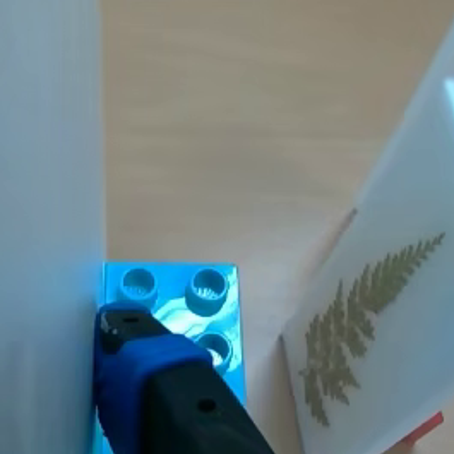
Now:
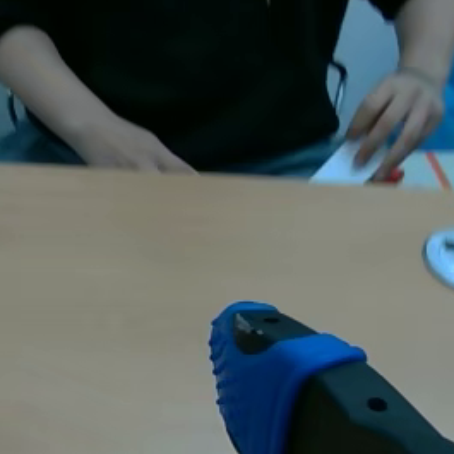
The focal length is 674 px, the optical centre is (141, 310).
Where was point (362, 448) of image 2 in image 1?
on the gripper
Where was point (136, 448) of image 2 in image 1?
[211, 95]
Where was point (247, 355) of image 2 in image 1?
on the gripper
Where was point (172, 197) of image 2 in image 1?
out of view
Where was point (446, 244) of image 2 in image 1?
out of view
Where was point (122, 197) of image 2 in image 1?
out of view
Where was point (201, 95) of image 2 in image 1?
out of view
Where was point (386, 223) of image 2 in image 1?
out of view
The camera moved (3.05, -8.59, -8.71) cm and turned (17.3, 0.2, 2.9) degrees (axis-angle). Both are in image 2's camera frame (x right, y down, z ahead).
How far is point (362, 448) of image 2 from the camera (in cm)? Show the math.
In image 1: it moves with the camera, so can't triangulate
Estimated depth ≈ 9.4 cm
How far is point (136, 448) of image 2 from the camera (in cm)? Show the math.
In image 1: (211, 95)
Lens distortion: small
Corrected for the turn = (211, 95) rotated by (-17.3, -0.2, -2.9) degrees = (200, 302)
Disparity in y = 302 − 448 = -146 px
Pixels from centre = 302 − 310 = -8 px
Depth = (focal length × move down − pixels from centre × move ahead) ÷ disparity = (674 × (-8.59) − (-8) × (-8.71)) ÷ (-146) = (-5789.66 − 69.68) ÷ (-146) = -5859.34 ÷ (-146) = 40.1 cm
